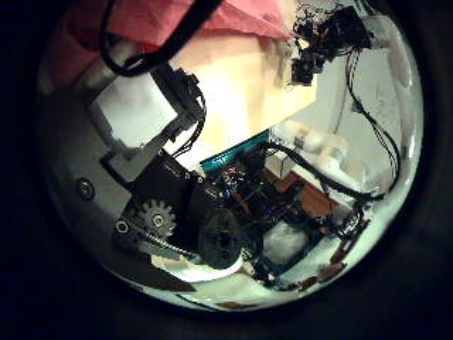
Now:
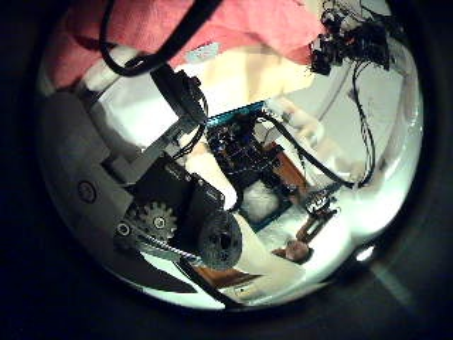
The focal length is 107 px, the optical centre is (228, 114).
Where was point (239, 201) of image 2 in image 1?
[259, 248]
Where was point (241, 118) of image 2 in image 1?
[247, 155]
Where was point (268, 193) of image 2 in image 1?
[293, 232]
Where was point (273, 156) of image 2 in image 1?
[293, 196]
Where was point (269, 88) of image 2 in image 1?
[271, 113]
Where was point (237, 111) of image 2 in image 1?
[240, 146]
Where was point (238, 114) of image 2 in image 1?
[242, 151]
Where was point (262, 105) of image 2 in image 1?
[268, 134]
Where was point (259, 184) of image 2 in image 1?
[281, 225]
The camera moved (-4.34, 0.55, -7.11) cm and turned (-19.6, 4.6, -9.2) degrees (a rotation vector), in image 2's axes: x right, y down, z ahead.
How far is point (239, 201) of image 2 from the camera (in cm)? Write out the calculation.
Match in image 1: (259, 248)
Lens distortion: too large to triangulate
Depth by eye ~ 56.8 cm
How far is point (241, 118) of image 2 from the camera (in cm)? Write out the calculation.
Match in image 1: (247, 155)
Lens distortion: small
Corrected for the turn = (247, 155) rotated by (19.6, -4.6, 9.2) degrees = (234, 118)
Shift in x = 234 - 241 = -7 px, too small to triangulate
Depth by eye ~ 55.0 cm
